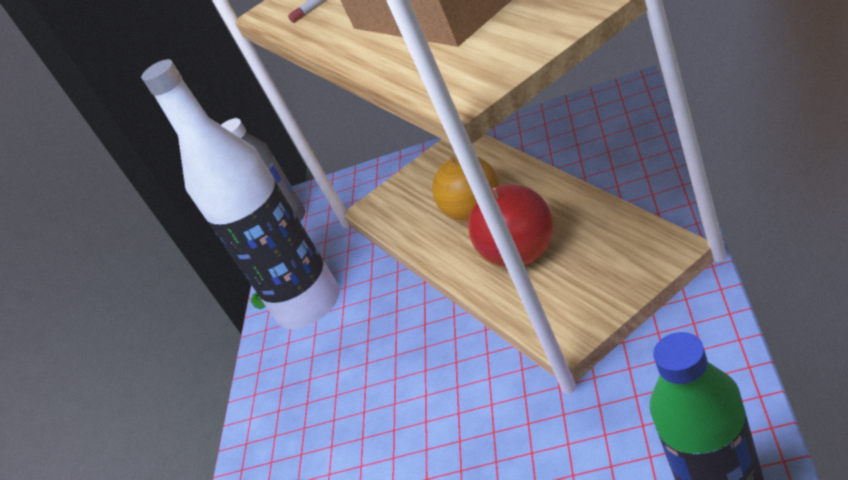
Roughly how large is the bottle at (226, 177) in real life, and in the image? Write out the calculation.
Real size ~ 30.6 cm
Endpoints: (156, 63), (314, 322)
Size in pixels = sqrt((314 - 156)**2 + (322 - 63)**2) = 303 px
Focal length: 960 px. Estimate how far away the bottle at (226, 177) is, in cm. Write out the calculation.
Depth = focal length * real size / size in pixels = 960 * 30.6 / 303 = 97.0 cm
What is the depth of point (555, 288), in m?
0.869
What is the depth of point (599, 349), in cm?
80.2
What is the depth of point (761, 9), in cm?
253.5
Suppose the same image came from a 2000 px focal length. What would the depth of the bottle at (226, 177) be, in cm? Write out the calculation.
Depth = focal length * real size / size in pixels = 2000 * 30.6 / 303 = 202.0 cm
